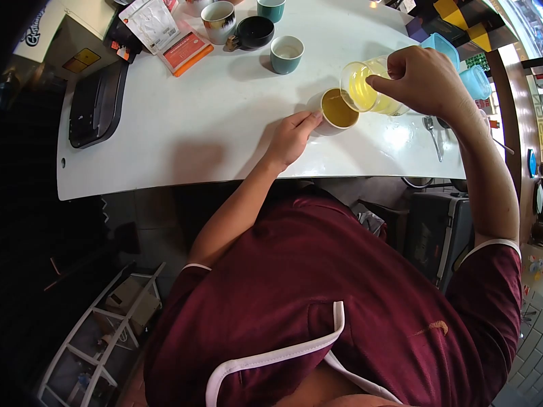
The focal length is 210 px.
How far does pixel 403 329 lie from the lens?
0.14 m

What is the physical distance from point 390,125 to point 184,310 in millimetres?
561

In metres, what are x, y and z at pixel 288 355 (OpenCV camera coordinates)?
(0.010, 0.111, 0.123)

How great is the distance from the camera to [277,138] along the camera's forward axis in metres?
0.34

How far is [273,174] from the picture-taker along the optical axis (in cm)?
34.3

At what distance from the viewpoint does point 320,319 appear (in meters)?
0.16

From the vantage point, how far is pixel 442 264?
2.207 ft

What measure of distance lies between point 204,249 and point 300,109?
1.139 ft

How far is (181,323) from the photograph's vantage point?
7.34 inches

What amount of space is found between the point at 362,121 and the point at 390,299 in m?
0.40

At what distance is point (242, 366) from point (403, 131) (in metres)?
0.58

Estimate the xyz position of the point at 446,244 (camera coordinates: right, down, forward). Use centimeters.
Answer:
(75.9, 17.7, 66.0)

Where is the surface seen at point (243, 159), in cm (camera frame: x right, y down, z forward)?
(-6.1, -9.5, 44.0)

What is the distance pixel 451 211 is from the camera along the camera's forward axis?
25.07 inches

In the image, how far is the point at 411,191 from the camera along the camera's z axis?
4.629 feet

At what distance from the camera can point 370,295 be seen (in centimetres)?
17.7

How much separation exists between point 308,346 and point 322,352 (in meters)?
0.01
